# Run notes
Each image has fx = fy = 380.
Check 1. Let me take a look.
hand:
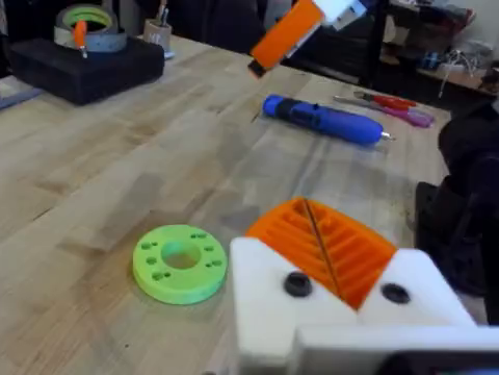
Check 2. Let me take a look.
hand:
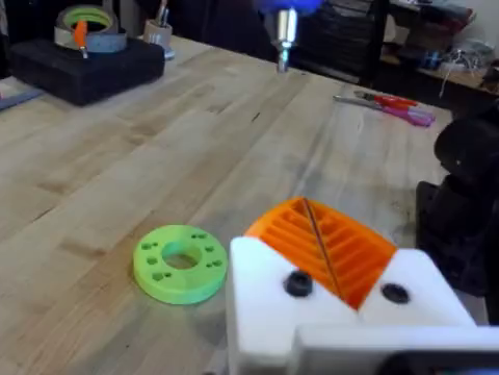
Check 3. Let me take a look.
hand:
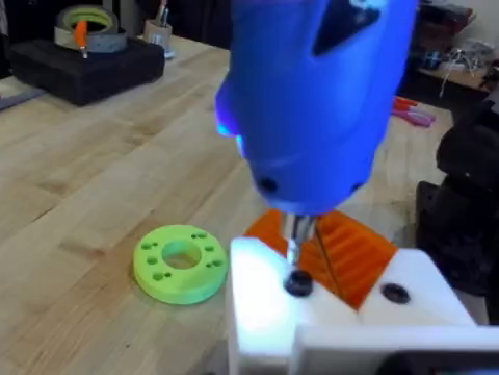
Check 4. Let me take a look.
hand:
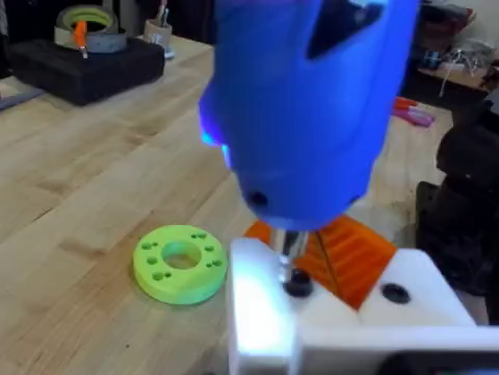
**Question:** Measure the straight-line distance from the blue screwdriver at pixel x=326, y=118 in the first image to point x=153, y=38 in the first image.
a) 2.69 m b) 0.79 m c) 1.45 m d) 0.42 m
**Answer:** d

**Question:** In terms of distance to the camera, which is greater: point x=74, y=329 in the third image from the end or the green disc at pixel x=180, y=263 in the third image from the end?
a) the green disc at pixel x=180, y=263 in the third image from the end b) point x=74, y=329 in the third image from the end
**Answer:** a

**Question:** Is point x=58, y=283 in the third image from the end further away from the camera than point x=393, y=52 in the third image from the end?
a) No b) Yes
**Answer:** a

